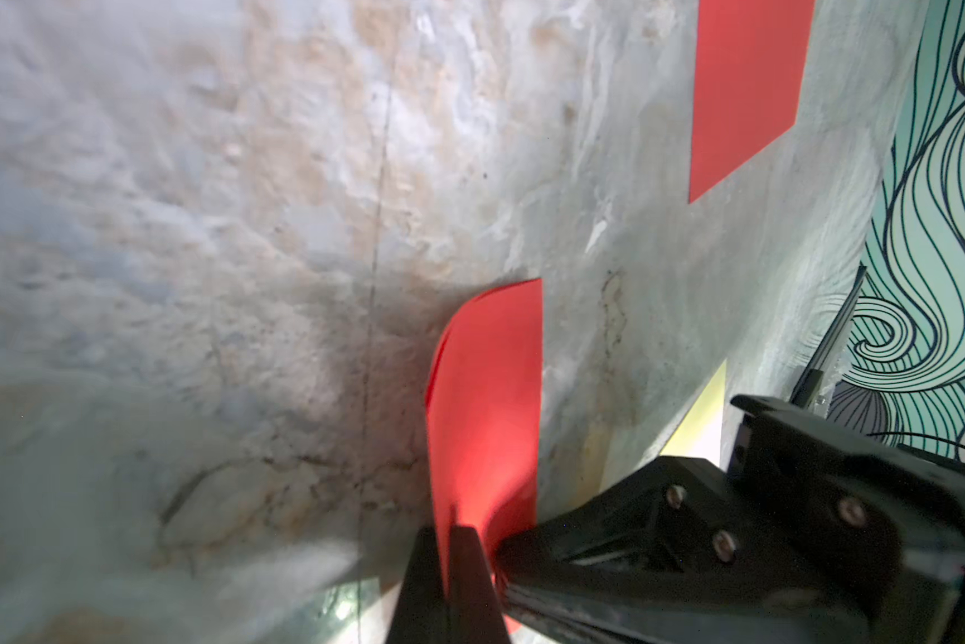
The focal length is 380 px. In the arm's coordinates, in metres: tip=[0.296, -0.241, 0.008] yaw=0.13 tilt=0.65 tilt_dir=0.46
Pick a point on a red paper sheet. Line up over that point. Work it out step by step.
Red paper sheet: pixel (483, 393)
Where the gripper would land: (435, 533)
Offset right in the image ≈ 0.015 m
Offset up in the image ≈ 0.034 m
Image right, in the arm's axes = (cos(yaw), sin(yaw)) = (cos(0.13), sin(0.13)) = (0.992, 0.130)
Image up, in the arm's axes = (-sin(yaw), cos(yaw)) = (-0.130, 0.992)
Move = offset right * image right + offset up * image up = 0.015 * (0.992, 0.130) + 0.034 * (-0.130, 0.992) = (0.010, 0.036) m
New position = tip + move = (0.296, -0.241) + (0.010, 0.036) = (0.306, -0.205) m
Length of the move = sqrt(0.010^2 + 0.036^2) = 0.037 m
Lined up before moving (within 0.02 m)? 0.037 >= 0.02, so no
